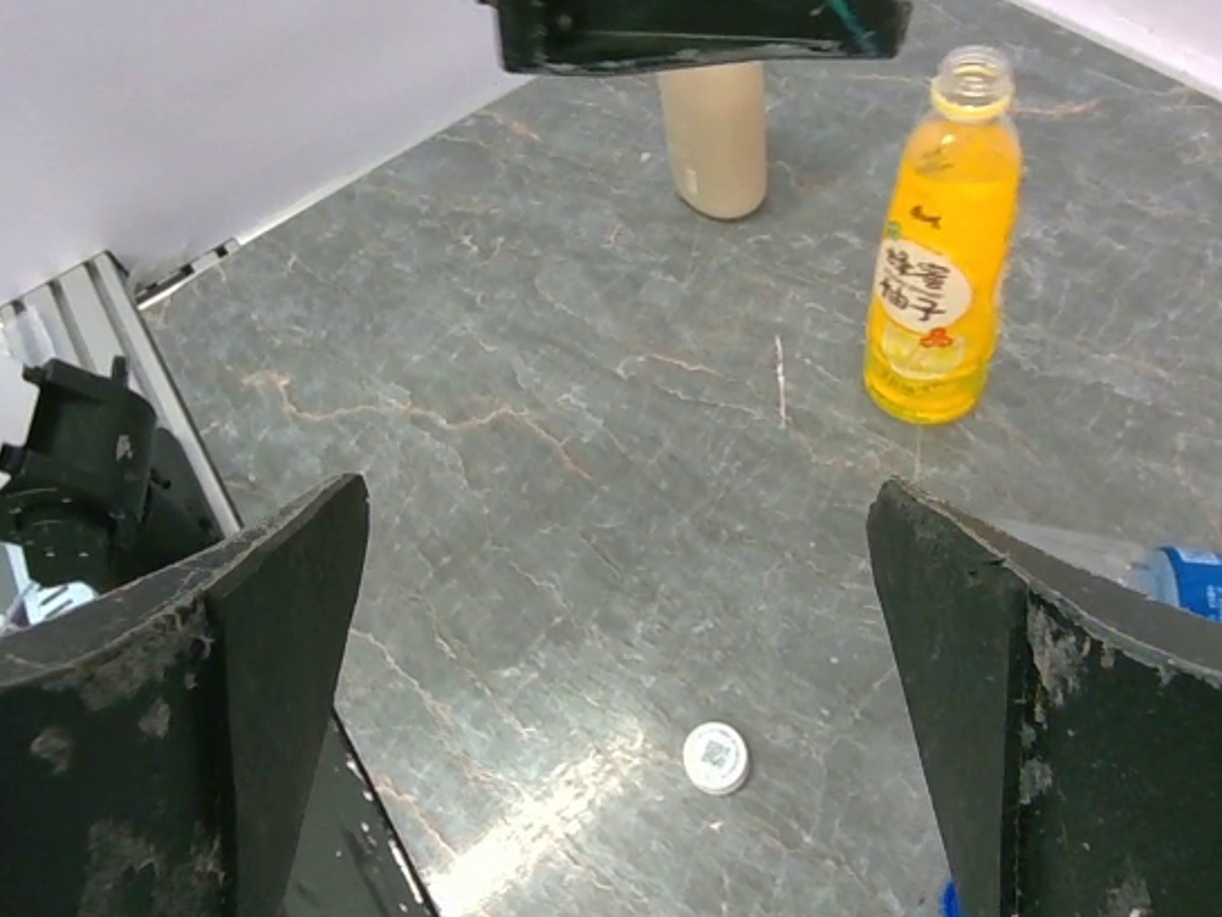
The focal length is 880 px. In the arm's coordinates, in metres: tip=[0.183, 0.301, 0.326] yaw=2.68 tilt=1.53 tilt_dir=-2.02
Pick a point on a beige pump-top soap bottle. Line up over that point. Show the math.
Beige pump-top soap bottle: pixel (714, 104)
Spot straight below the gripper: (729, 840)
Error right in the image ≈ 0.028 m
Error up in the image ≈ 0.391 m
Image right, in the arm's axes = (cos(yaw), sin(yaw)) = (cos(2.68), sin(2.68)) = (-0.895, 0.445)
Image up, in the arm's axes = (-sin(yaw), cos(yaw)) = (-0.445, -0.895)
Move = error right × image right + error up × image up = 0.028 × (-0.895, 0.445) + 0.391 × (-0.445, -0.895) = (-0.199, -0.337) m
New position = tip + move = (0.183, 0.301) + (-0.199, -0.337) = (-0.016, -0.036) m
Distance to move = √((-0.199)² + (-0.337)²) = 0.391 m
Already lined up (within 0.02 m)? 0.391 ≥ 0.02, so no
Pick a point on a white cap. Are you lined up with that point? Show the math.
White cap: pixel (714, 754)
Spot straight below the gripper: (729, 840)
Error right in the image ≈ -0.004 m
Error up in the image ≈ 0.035 m
Image right, in the arm's axes = (cos(yaw), sin(yaw)) = (cos(2.68), sin(2.68)) = (-0.895, 0.445)
Image up, in the arm's axes = (-sin(yaw), cos(yaw)) = (-0.445, -0.895)
Move = error right × image right + error up × image up = -0.004 × (-0.895, 0.445) + 0.035 × (-0.445, -0.895) = (-0.012, -0.033) m
New position = tip + move = (0.183, 0.301) + (-0.012, -0.033) = (0.171, 0.268) m
Distance to move = √((-0.012)² + (-0.033)²) = 0.035 m
Lined up (within 0.02 m)? 0.035 ≥ 0.02, so no
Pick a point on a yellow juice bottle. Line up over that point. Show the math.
Yellow juice bottle: pixel (933, 321)
Spot straight below the gripper: (729, 840)
Error right in the image ≈ 0.121 m
Error up in the image ≈ 0.206 m
Image right, in the arm's axes = (cos(yaw), sin(yaw)) = (cos(2.68), sin(2.68)) = (-0.895, 0.445)
Image up, in the arm's axes = (-sin(yaw), cos(yaw)) = (-0.445, -0.895)
Move = error right × image right + error up × image up = 0.121 × (-0.895, 0.445) + 0.206 × (-0.445, -0.895) = (-0.200, -0.131) m
New position = tip + move = (0.183, 0.301) + (-0.200, -0.131) = (-0.017, 0.170) m
Distance to move = √((-0.200)² + (-0.131)²) = 0.239 m
Already lined up (within 0.02 m)? 0.239 ≥ 0.02, so no
